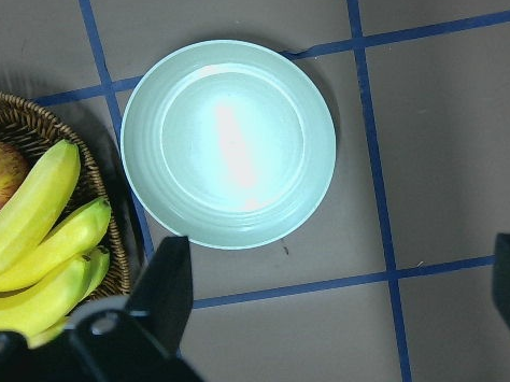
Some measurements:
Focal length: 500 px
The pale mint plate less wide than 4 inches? no
